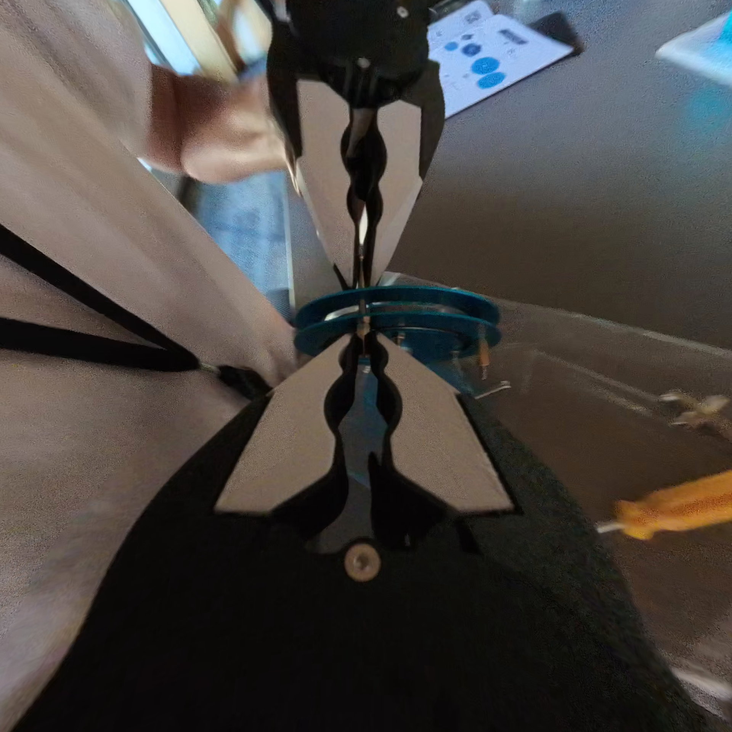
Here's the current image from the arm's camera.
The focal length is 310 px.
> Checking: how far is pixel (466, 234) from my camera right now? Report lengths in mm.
289
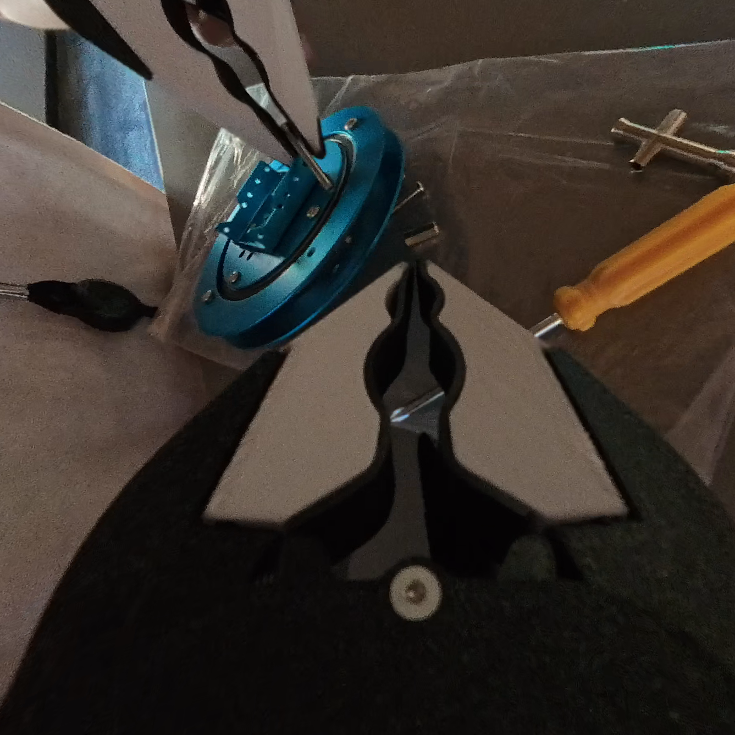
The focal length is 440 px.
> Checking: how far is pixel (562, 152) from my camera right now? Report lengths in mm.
165
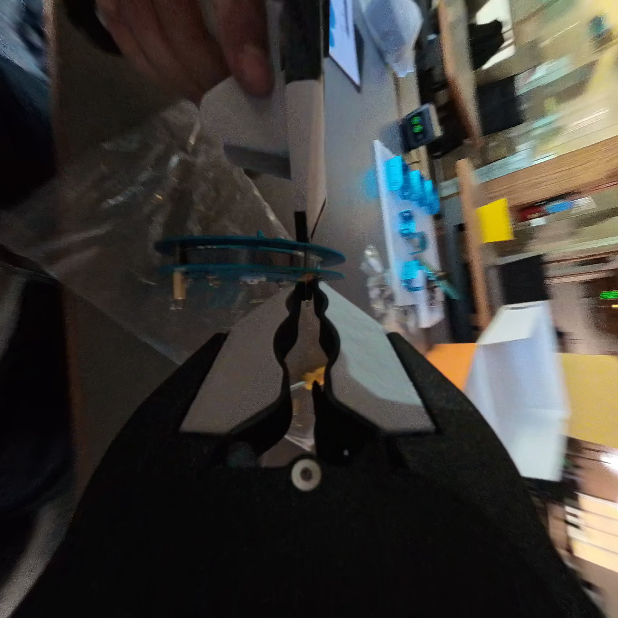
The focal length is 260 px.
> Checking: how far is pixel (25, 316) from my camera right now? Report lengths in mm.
222
